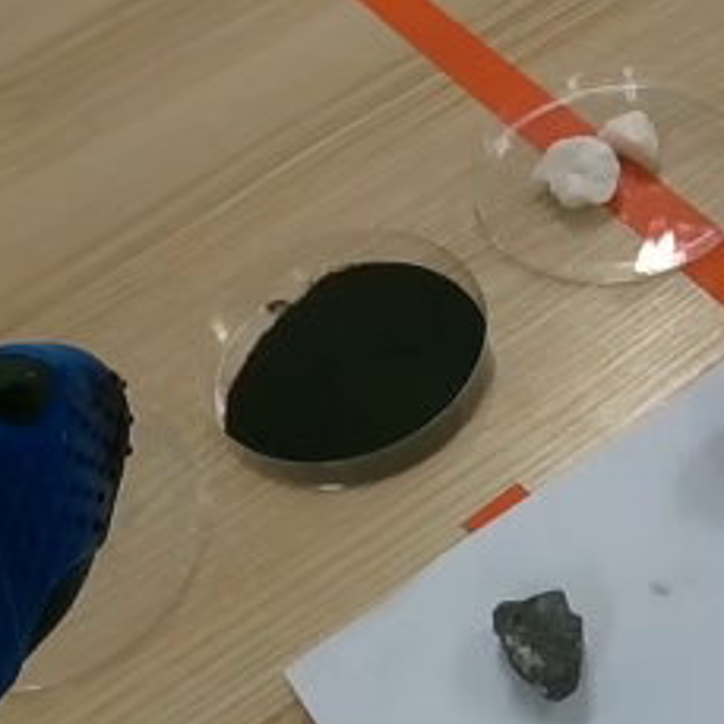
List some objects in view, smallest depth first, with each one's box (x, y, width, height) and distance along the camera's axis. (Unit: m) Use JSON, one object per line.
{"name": "dark rock", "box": [493, 591, 92, 111], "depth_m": 0.294}
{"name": "clear petri dish", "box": [16, 398, 190, 294], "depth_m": 0.347}
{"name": "petri dish with black powder", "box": [215, 234, 275, 253], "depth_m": 0.374}
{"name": "white stone", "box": [534, 136, 86, 73], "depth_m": 0.393}
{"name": "white stone", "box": [598, 111, 63, 60], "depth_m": 0.401}

